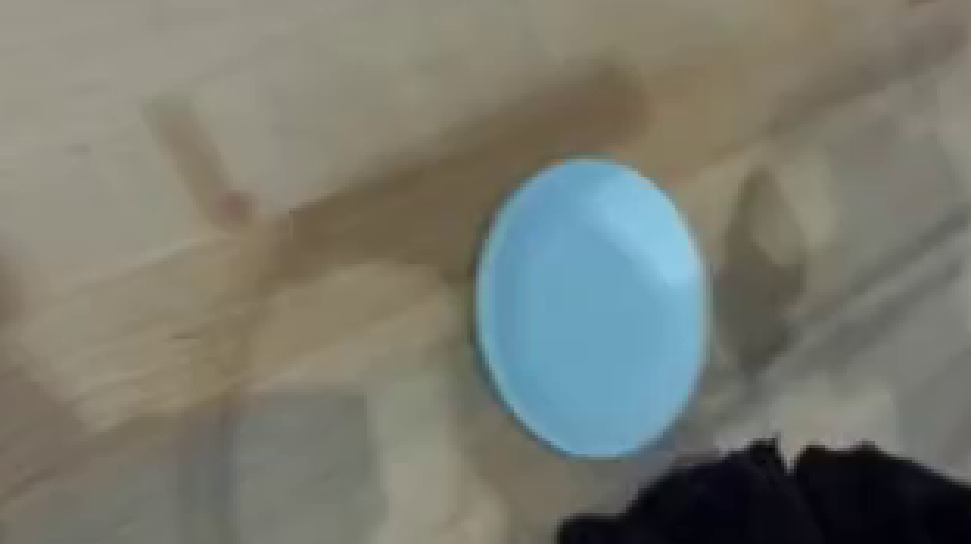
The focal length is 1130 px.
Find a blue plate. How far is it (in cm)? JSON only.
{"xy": [595, 309], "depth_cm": 43.8}
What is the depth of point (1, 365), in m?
0.31
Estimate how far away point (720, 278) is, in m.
0.49
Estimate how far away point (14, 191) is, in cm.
31.6
